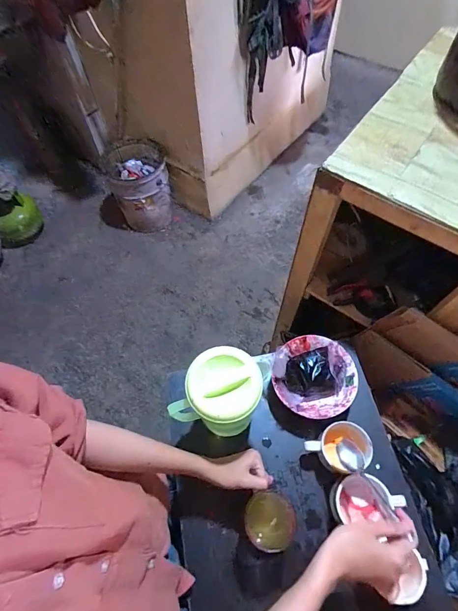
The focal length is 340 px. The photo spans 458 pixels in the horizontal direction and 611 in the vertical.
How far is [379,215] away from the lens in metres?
0.53

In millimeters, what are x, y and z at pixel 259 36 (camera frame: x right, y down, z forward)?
(113, -1007, 1277)

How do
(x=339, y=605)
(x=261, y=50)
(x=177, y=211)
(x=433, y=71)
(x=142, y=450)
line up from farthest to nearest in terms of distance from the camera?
(x=177, y=211), (x=261, y=50), (x=433, y=71), (x=339, y=605), (x=142, y=450)

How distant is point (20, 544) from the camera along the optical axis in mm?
248

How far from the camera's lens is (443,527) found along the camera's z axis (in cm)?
61.5

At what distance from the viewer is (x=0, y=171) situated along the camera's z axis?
1.67 metres

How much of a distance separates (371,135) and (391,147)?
1.63 inches

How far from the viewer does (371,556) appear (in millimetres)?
391

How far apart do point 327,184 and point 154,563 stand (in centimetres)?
59.4

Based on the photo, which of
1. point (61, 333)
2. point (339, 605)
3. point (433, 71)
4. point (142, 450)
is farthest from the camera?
point (61, 333)

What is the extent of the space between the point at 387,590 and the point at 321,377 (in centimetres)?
32.1

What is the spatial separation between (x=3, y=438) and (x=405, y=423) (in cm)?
76.0

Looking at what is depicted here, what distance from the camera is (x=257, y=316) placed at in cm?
151.6

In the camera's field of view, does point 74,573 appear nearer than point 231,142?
Yes

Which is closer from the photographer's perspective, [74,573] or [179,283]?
[74,573]

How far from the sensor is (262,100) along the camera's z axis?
1510mm

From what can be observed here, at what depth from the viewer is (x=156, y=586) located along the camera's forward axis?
41.7 centimetres

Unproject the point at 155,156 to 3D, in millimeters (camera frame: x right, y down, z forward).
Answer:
(-373, -749, 1714)

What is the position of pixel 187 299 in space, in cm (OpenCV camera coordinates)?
(-19.7, -2.9, 161.4)

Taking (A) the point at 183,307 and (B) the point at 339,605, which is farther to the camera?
(A) the point at 183,307

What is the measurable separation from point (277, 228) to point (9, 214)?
1374mm

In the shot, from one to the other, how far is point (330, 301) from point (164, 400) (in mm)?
887

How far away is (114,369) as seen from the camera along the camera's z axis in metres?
1.48
